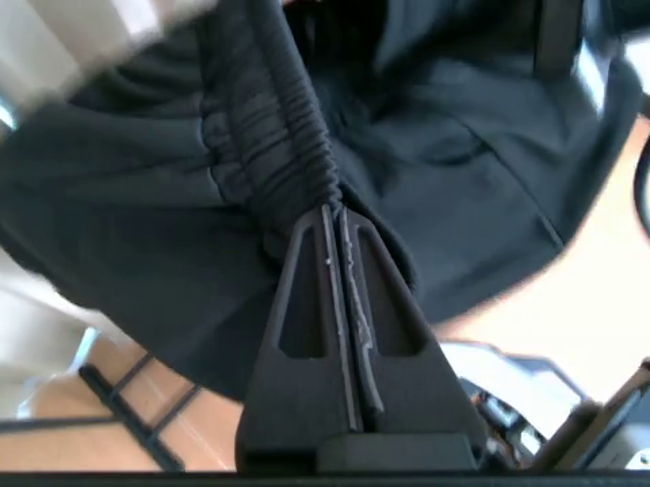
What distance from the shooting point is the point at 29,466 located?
44.91 inches

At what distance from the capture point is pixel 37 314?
38.34 inches

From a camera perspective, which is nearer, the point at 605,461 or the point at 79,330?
the point at 605,461

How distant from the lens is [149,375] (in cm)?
122.1

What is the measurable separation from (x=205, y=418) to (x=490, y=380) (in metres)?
0.737

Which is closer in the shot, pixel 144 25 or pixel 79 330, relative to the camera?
pixel 144 25

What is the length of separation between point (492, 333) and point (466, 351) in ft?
0.988

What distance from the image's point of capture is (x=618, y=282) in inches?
51.02

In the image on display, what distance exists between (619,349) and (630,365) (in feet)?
0.151

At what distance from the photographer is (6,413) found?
112.1 cm

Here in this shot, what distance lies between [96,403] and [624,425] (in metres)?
1.262

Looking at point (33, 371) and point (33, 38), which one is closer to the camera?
point (33, 38)

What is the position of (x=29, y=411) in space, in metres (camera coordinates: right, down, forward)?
(-0.839, 0.479, 1.198)

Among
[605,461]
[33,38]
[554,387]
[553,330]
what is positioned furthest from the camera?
[553,330]

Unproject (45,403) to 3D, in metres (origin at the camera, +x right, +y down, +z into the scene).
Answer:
(-0.797, 0.458, 1.208)

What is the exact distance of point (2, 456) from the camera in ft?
3.801

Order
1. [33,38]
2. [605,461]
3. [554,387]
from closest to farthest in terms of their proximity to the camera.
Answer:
[605,461], [33,38], [554,387]

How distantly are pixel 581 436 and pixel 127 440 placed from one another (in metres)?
1.152

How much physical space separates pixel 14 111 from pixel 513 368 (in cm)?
104.2

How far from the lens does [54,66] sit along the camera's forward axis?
62.1 cm

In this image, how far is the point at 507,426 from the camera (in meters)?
0.994

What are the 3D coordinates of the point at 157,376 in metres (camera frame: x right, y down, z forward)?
(-0.472, 0.377, 1.218)

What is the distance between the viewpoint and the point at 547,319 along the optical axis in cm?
126.2
